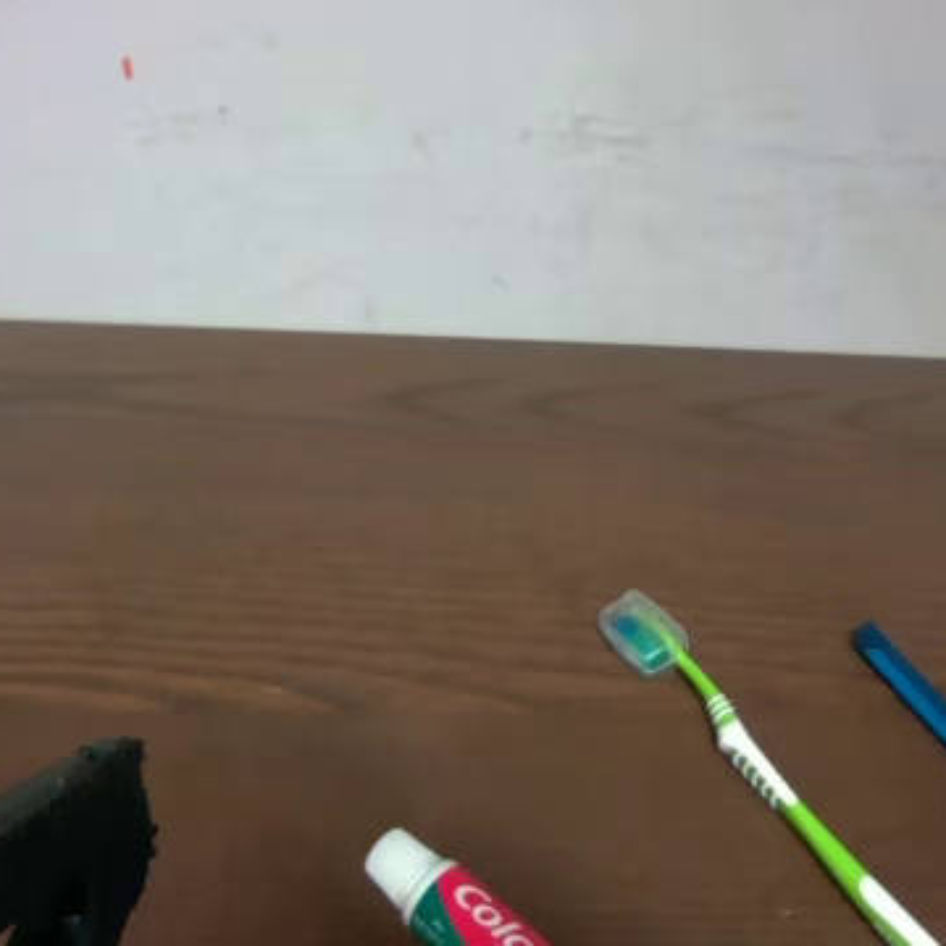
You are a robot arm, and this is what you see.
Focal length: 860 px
**Question:** If rows were numbered upward starting from the bottom edge, which of the toothbrush located at <647, 634> or the red-and-teal toothpaste tube located at <403, 863> would be in a higher-numbered row?
**Answer:** The toothbrush

**Question:** Which side of the toothbrush located at <647, 634> is the inner side, facing the red-and-teal toothpaste tube located at <403, 863>, in the image, left or right?
**Answer:** Left

**Question:** In the camera image, which way does the gripper travel when it goes straight from the toothbrush located at <647, 634> over to the red-and-teal toothpaste tube located at <403, 863>: left or right?
**Answer:** Left

**Question:** If the items were numbered upward starting from the bottom of the picture, which of the toothbrush located at <647, 634> or the red-and-teal toothpaste tube located at <403, 863> gets the smaller number?
**Answer:** The red-and-teal toothpaste tube

